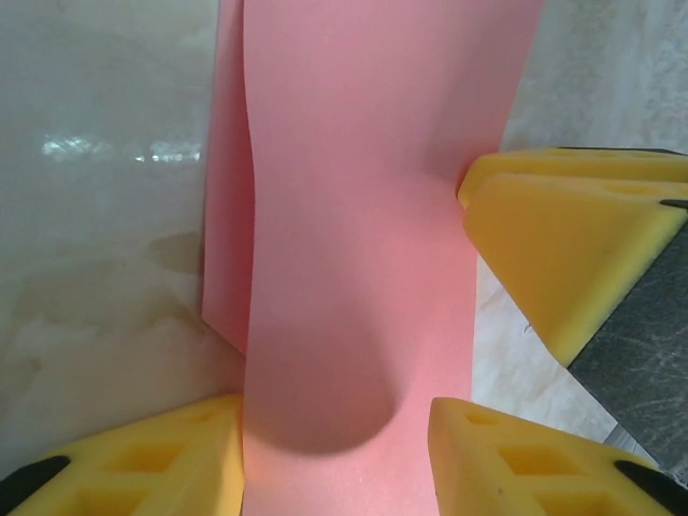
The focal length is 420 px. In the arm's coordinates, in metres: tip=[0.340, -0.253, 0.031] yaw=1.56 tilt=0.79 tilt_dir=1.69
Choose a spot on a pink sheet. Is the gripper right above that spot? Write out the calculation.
Pink sheet: pixel (376, 99)
Spot straight below the gripper: (302, 388)
Offset right in the image ≈ 0.025 m
Offset up in the image ≈ 0.066 m
Image right, in the arm's axes = (cos(yaw), sin(yaw)) = (cos(1.56), sin(1.56)) = (0.011, 1.000)
Image up, in the arm's axes = (-sin(yaw), cos(yaw)) = (-1.000, 0.011)
Move = offset right · image right + offset up · image up = 0.025 · (0.011, 1.000) + 0.066 · (-1.000, 0.011) = (-0.066, 0.026) m
Target = tip + move = (0.340, -0.253) + (-0.066, 0.026) = (0.274, -0.227) m
Distance to move = √((-0.066)² + 0.026²) = 0.071 m
Lined up (within 0.02 m)? 0.071 ≥ 0.02, so no
